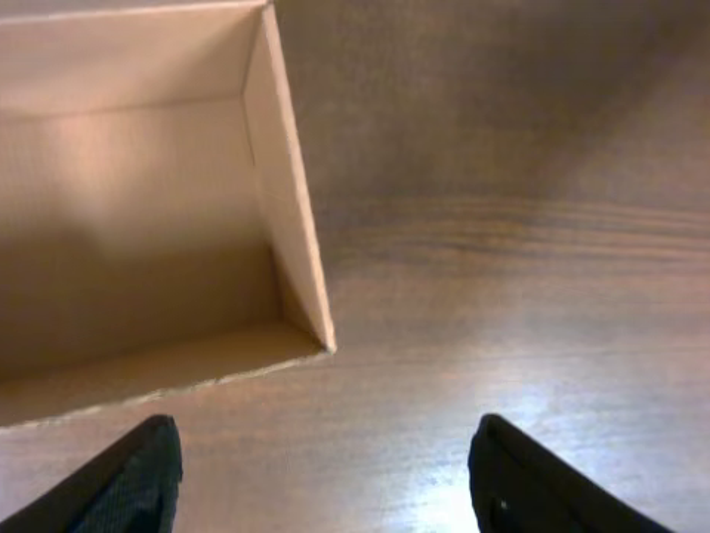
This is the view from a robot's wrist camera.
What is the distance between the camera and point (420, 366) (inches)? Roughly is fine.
12 inches.

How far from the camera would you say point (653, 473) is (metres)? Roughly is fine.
0.37 metres.

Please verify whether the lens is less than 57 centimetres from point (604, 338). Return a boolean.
True

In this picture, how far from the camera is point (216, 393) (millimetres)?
271 millimetres.

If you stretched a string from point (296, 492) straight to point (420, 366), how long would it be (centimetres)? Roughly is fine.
11 centimetres.

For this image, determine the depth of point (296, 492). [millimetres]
287 millimetres.

